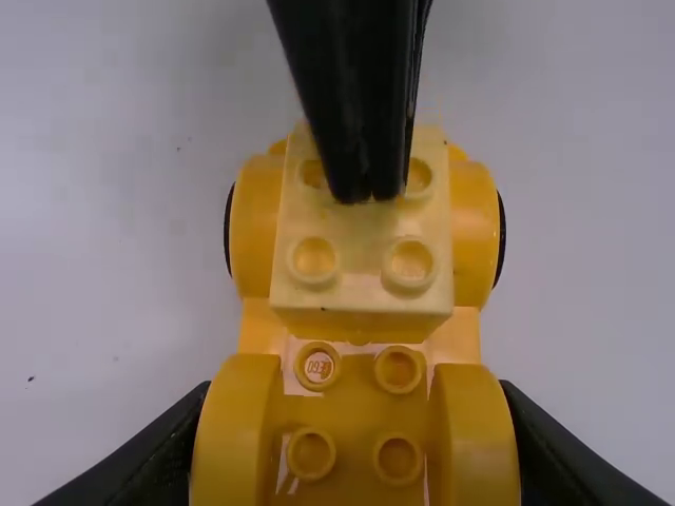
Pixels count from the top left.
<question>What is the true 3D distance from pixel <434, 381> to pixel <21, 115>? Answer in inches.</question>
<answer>About 6.0 in.</answer>
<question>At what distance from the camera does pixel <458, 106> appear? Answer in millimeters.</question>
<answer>Roughly 129 mm from the viewpoint.</answer>
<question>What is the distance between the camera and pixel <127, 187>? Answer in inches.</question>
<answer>It's roughly 4.9 in from the lens.</answer>
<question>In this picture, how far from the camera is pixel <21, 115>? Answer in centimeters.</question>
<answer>Looks like 13.4 cm.</answer>
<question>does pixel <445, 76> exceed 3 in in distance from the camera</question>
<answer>Yes.</answer>
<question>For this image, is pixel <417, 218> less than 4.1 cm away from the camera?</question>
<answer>No.</answer>
